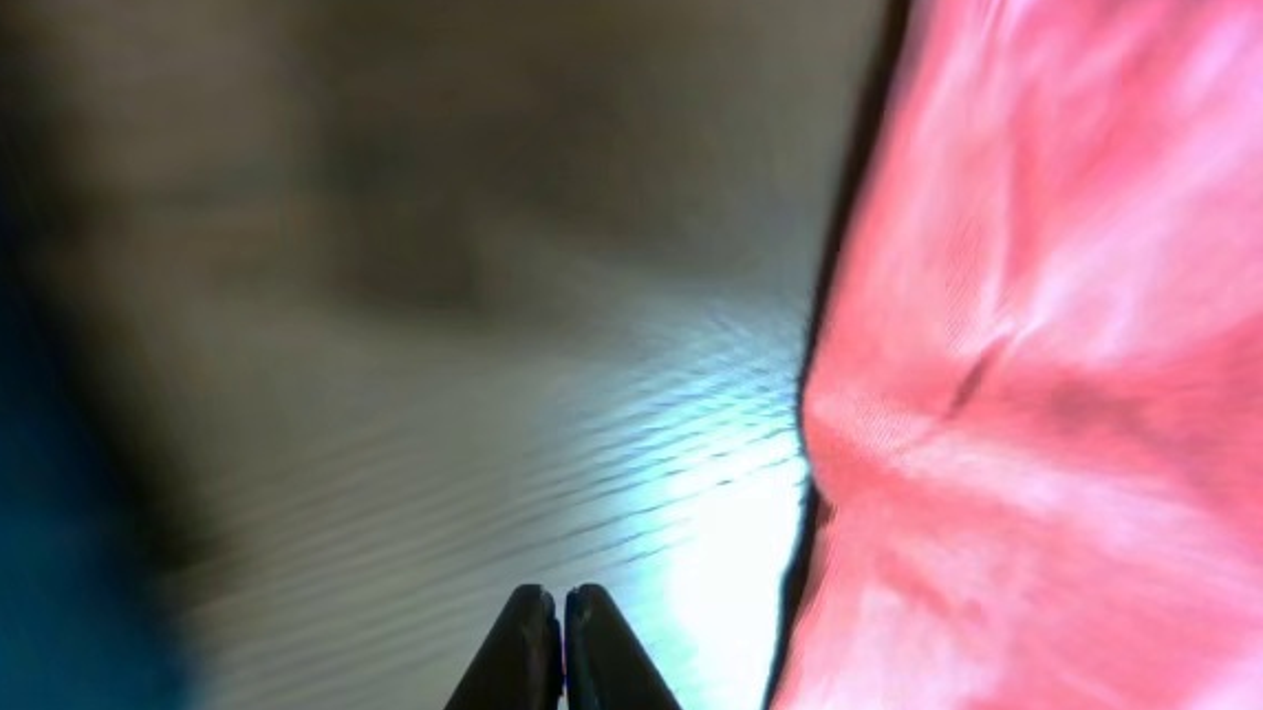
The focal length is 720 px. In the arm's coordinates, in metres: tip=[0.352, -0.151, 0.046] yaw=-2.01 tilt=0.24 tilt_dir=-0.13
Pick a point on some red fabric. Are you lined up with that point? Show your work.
Red fabric: at (1030, 629)
Going straight down, the gripper lands at: (579, 465)
Offset right in the image ≈ 0.095 m
Offset up in the image ≈ -0.031 m
Image right, in the arm's axes = (cos(yaw), sin(yaw)) = (cos(-2.01), sin(-2.01)) = (-0.425, -0.905)
Image up, in the arm's axes = (-sin(yaw), cos(yaw)) = (0.905, -0.425)
Move = offset right * image right + offset up * image up = 0.095 * (-0.425, -0.905) + (-0.031) * (0.905, -0.425) = (-0.068, -0.073) m
Goal = tip + move = (0.352, -0.151) + (-0.068, -0.073) = (0.284, -0.224) m
Distance to move = sqrt((-0.068)^2 + (-0.073)^2) = 0.100 m
Lined up (within 0.02 m)? 0.100 >= 0.02, so no
